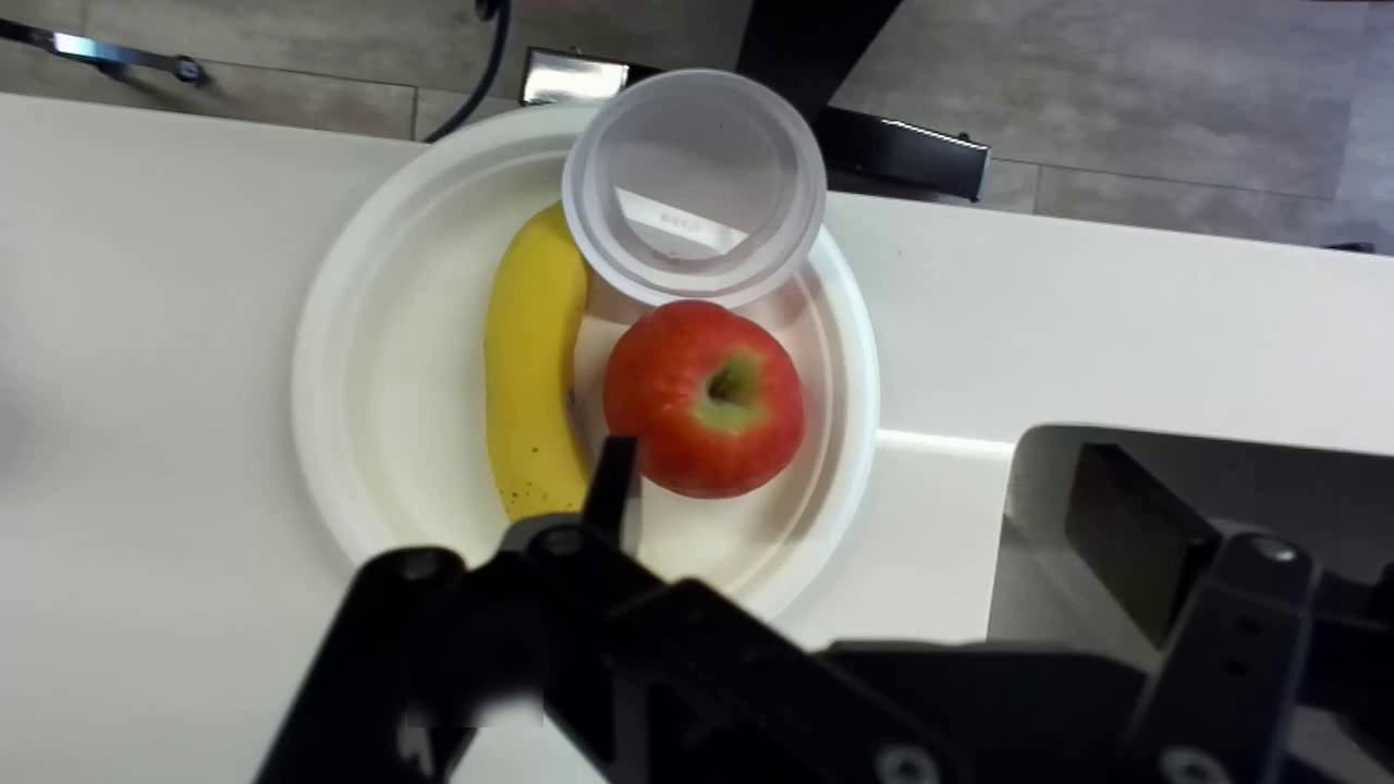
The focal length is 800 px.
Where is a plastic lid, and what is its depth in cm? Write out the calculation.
Location: (694, 178)
Endpoints: (562, 183), (825, 191)
Size in pixels = √((825 - 562)² + (191 - 183)²) = 263 px
True size ≈ 9.3 cm
Depth = focal length · true size / size in pixels = 800 · 9.3 / 263 = 28.3 cm
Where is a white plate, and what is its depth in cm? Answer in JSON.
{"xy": [389, 341], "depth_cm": 32.0}
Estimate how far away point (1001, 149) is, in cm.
112.2
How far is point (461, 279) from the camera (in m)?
0.32
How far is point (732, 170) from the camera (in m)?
0.29
